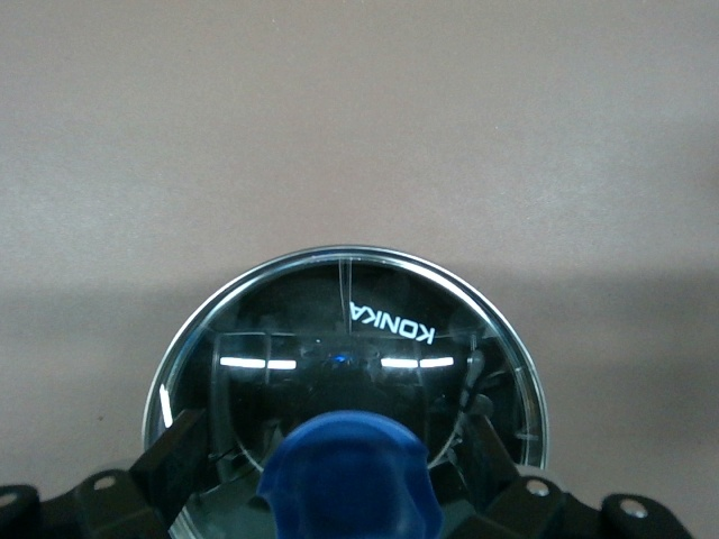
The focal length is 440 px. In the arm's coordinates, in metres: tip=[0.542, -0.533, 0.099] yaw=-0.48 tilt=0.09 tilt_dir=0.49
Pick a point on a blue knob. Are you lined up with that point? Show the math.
Blue knob: pixel (348, 477)
Going straight down, the gripper lands at: (335, 438)
Offset right in the picture ≈ 0.005 m
Offset up in the picture ≈ -0.004 m
Picture right, in the arm's axes = (cos(yaw), sin(yaw)) = (cos(-0.48), sin(-0.48)) = (0.887, -0.462)
Picture up, in the arm's axes = (-sin(yaw), cos(yaw)) = (0.462, 0.887)
Move = offset right * picture right + offset up * picture up = 0.005 * (0.887, -0.462) + (-0.004) * (0.462, 0.887) = (0.003, -0.006) m
Target = tip + move = (0.542, -0.533) + (0.003, -0.006) = (0.545, -0.539) m
Distance to move = sqrt(0.003^2 + (-0.006)^2) = 0.007 m
Lined up (within 0.02 m)? 0.007 < 0.02, so yes
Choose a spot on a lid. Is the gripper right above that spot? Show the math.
Lid: pixel (322, 330)
Going straight down, the gripper lands at: (335, 438)
Offset right in the picture ≈ -0.005 m
Offset up in the picture ≈ 0.038 m
Picture right, in the arm's axes = (cos(yaw), sin(yaw)) = (cos(-0.48), sin(-0.48)) = (0.887, -0.462)
Picture up, in the arm's axes = (-sin(yaw), cos(yaw)) = (0.462, 0.887)
Move = offset right * picture right + offset up * picture up = -0.005 * (0.887, -0.462) + 0.038 * (0.462, 0.887) = (0.013, 0.036) m
Target = tip + move = (0.542, -0.533) + (0.013, 0.036) = (0.555, -0.497) m
Distance to move = sqrt(0.013^2 + 0.036^2) = 0.038 m
Lined up (within 0.02 m)? 0.038 >= 0.02, so no
